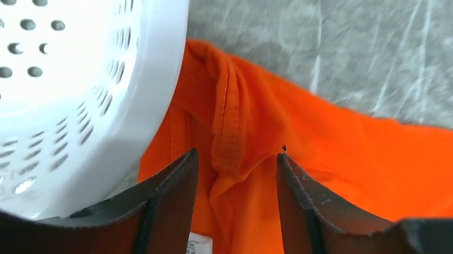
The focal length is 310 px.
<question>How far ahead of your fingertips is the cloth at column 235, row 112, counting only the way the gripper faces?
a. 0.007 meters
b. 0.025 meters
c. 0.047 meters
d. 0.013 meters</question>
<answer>b</answer>
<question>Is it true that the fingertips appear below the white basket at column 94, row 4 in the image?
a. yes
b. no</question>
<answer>a</answer>
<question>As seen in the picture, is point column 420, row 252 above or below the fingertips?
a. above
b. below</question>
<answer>b</answer>
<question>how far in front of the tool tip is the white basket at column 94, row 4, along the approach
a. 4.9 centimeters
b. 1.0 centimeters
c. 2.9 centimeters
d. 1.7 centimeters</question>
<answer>a</answer>
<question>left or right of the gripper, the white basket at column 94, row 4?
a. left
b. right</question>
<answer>a</answer>
